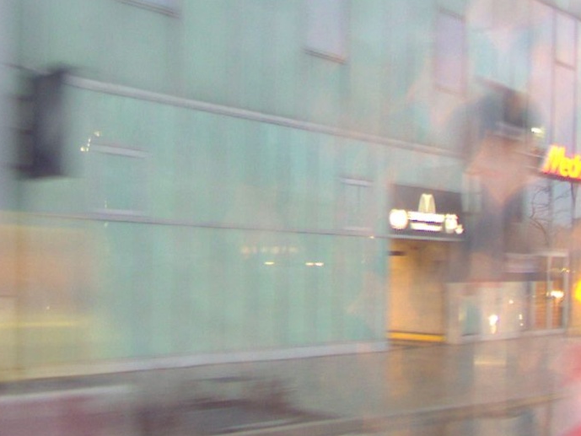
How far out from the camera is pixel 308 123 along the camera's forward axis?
17.5m

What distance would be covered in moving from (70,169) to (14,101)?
139 cm

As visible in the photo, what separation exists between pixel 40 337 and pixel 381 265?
923 cm

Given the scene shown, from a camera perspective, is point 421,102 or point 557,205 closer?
point 421,102

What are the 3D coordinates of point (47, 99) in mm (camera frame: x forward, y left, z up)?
(11576, 3414, 1632)

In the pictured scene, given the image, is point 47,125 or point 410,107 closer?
point 47,125

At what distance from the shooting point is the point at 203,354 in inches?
588

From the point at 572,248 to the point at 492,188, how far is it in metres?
5.81

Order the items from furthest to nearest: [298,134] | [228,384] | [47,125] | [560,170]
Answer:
[560,170] > [298,134] > [228,384] > [47,125]

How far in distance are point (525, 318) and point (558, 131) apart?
5.42 metres

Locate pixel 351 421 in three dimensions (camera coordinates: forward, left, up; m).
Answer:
(10.04, -0.68, -2.29)

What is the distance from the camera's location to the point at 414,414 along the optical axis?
11.0 metres

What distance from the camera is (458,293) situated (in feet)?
73.5

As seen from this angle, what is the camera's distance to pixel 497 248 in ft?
77.3

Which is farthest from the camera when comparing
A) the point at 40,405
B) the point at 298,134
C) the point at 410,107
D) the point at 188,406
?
the point at 410,107

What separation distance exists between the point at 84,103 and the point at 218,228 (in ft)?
11.8

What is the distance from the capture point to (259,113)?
1633cm

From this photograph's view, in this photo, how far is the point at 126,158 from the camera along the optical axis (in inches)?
541

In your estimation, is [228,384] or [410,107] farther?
[410,107]

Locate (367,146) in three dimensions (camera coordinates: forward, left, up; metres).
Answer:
(19.09, -1.55, 1.46)

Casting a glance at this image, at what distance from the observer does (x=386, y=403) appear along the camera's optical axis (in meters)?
11.3

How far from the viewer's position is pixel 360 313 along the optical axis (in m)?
18.8

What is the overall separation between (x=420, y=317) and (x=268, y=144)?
8917 mm
